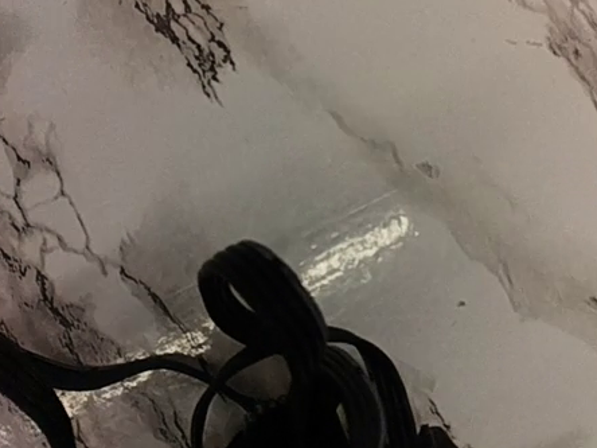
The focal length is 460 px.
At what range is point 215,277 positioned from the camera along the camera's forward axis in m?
0.100

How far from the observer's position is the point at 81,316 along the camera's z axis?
99mm

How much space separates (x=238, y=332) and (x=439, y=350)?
0.047 meters

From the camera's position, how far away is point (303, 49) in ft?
0.368

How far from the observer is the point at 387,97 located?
11.2 cm

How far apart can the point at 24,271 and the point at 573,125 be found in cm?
15.2

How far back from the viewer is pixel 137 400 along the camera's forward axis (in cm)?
9.7

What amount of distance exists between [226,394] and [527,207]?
8.8 cm

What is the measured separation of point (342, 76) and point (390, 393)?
7.7 centimetres

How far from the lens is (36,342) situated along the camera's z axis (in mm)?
97

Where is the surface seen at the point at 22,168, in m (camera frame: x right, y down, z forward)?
(-0.070, -0.013, 0.102)

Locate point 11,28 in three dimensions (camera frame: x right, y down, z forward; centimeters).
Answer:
(-8.3, -5.4, 10.7)

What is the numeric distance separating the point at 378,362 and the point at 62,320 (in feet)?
0.243

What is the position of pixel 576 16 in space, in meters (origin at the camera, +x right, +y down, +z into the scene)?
(0.090, -0.068, 0.123)

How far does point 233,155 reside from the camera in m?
0.107

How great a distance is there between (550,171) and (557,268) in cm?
2.7

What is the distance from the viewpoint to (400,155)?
0.110 m

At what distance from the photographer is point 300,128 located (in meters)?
0.109
